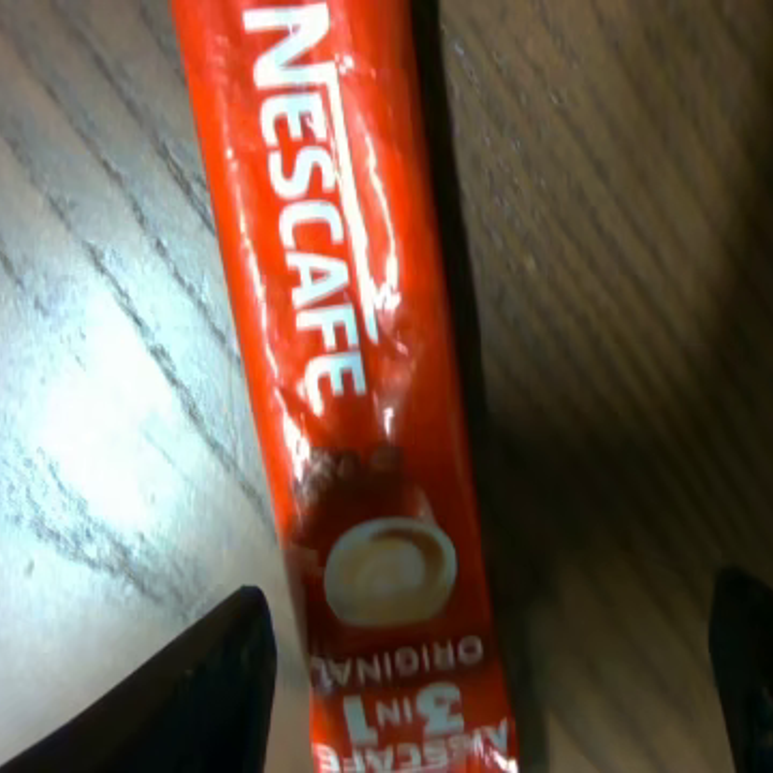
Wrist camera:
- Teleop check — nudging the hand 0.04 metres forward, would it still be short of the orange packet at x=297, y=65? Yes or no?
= no
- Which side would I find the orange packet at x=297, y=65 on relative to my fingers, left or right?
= left
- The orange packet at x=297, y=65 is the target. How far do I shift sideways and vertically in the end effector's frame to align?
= left by 0.020 metres, then up by 0.071 metres
